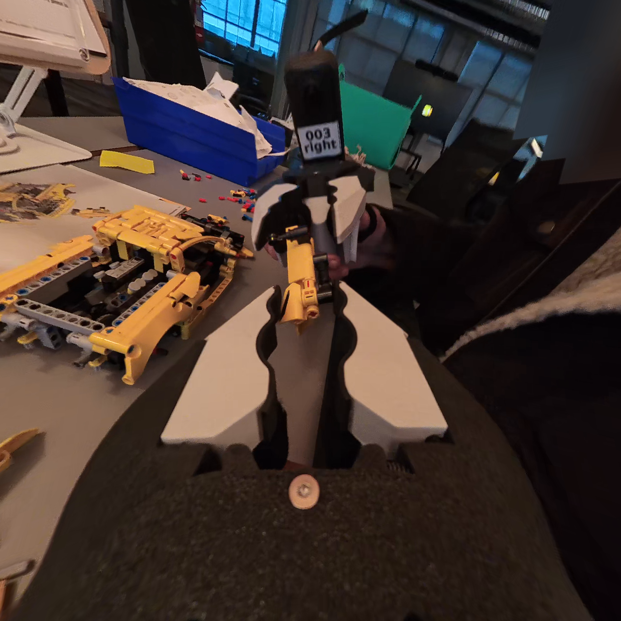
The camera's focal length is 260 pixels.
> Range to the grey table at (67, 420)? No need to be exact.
16 cm
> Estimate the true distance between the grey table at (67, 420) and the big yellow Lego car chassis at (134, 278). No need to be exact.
11 cm
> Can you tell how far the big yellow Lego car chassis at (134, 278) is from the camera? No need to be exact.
22 cm
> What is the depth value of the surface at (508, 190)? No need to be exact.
277 cm
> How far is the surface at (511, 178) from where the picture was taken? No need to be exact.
277 cm
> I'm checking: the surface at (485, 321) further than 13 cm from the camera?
yes
